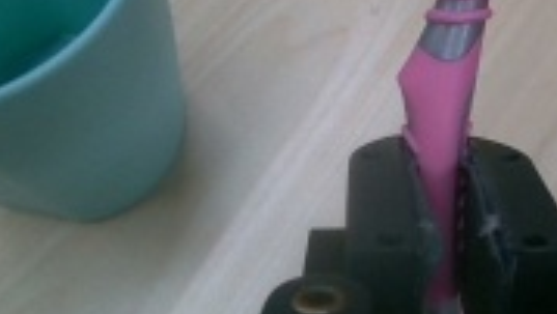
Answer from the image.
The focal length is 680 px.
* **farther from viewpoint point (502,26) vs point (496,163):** Point (502,26).
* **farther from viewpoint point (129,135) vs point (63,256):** Point (63,256).
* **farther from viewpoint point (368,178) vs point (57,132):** Point (57,132).
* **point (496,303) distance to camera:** 78 mm.
